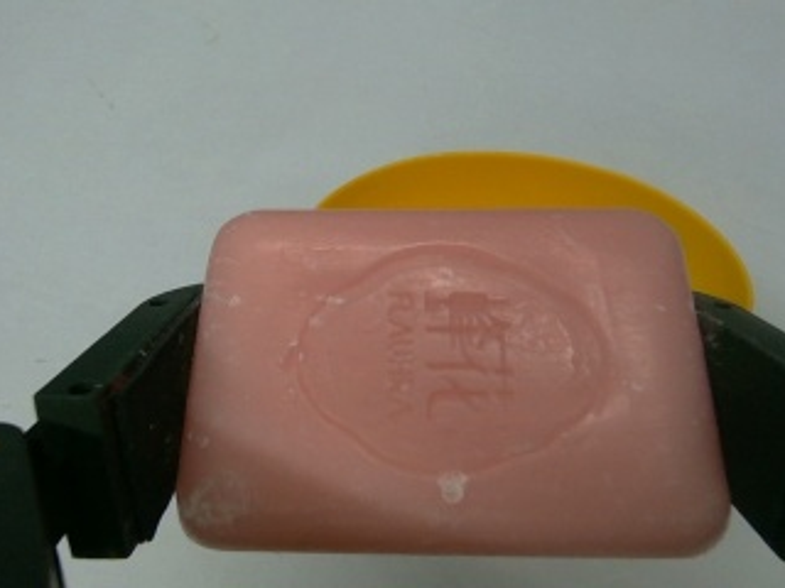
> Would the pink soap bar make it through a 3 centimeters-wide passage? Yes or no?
no
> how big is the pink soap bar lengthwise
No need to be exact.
7 centimeters
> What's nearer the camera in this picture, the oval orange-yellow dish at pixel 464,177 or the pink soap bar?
the pink soap bar
